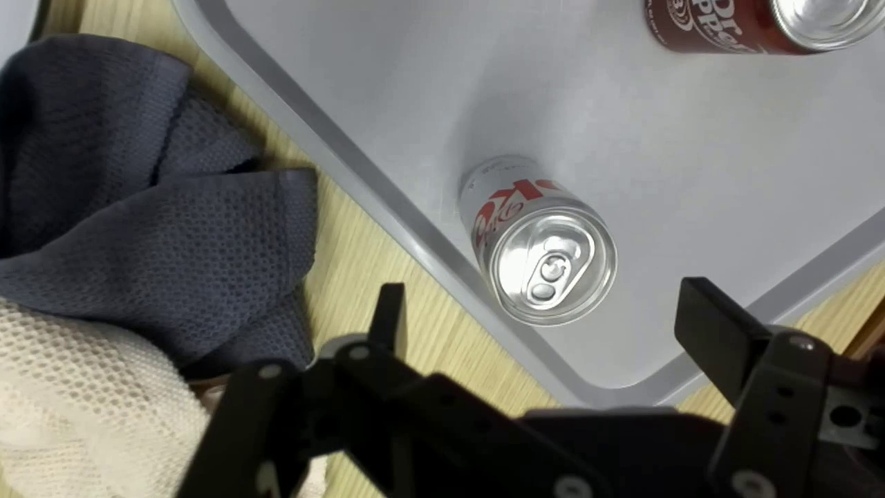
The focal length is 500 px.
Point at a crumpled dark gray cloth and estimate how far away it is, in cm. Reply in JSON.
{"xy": [207, 243], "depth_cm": 26.9}
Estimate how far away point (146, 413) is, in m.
0.256
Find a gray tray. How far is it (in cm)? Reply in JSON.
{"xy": [692, 152], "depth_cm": 30.4}
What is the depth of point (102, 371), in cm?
25.5
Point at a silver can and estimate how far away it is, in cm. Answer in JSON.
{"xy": [536, 236], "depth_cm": 20.3}
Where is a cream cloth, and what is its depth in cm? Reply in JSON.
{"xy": [75, 394], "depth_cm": 24.8}
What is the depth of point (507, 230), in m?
0.201
